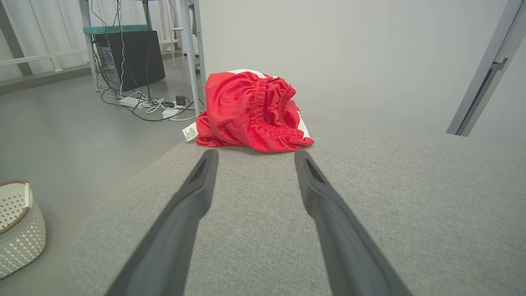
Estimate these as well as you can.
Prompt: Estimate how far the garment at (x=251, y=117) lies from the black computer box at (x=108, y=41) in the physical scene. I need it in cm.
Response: around 180.1 cm

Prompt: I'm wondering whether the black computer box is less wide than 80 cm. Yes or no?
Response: yes

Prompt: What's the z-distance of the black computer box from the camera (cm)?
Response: around 149.3 cm

